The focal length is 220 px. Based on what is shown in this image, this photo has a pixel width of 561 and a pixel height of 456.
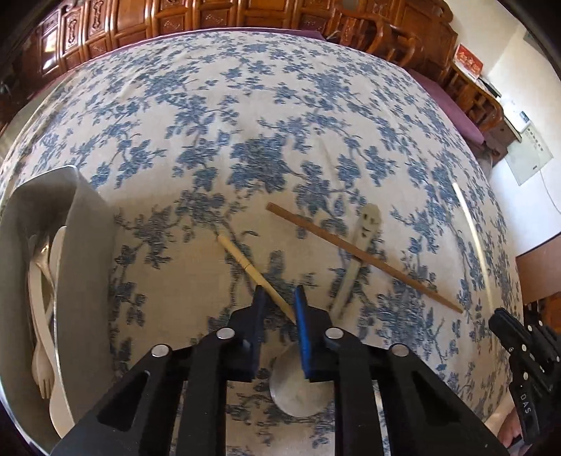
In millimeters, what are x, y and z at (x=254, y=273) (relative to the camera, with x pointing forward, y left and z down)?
(130, 16, 21)

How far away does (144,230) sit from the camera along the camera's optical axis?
0.130m

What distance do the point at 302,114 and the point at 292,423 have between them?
0.882 feet

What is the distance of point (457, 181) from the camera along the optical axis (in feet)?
0.716

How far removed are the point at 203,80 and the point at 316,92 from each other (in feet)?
0.476

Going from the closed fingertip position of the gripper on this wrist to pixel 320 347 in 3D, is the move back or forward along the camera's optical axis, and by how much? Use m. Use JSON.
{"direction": "back", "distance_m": 0.055}

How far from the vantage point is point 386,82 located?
0.299 m

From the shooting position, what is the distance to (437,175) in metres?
0.209

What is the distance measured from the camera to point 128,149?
0.153 meters

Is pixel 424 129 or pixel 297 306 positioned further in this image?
pixel 424 129

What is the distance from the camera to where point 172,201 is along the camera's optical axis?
0.142 m

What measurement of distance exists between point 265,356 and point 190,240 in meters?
0.088

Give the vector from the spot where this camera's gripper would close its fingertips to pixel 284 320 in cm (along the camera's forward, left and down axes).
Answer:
(-0.6, -0.3, 1.5)

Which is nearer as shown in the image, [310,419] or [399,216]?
[310,419]

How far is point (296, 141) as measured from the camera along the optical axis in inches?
7.16

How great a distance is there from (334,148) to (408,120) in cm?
18.1

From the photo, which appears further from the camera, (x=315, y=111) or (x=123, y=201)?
(x=315, y=111)

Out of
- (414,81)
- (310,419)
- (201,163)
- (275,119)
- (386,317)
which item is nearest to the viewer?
(310,419)

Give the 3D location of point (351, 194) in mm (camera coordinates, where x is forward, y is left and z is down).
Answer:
(169, -59, -36)

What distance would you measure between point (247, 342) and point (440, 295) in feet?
0.563

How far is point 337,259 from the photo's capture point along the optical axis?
0.477 feet

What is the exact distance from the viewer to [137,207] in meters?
0.136

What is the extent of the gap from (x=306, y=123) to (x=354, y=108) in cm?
8.4

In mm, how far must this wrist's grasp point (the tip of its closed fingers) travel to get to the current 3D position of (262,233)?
42

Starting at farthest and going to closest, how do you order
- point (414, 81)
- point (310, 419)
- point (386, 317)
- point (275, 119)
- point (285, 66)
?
point (414, 81) → point (285, 66) → point (275, 119) → point (386, 317) → point (310, 419)

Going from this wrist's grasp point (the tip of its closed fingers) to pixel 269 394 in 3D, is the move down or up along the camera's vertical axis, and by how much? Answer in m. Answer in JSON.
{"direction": "down", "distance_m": 0.059}

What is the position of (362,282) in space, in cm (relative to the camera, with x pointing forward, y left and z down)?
(14.2, -5.8, 3.1)
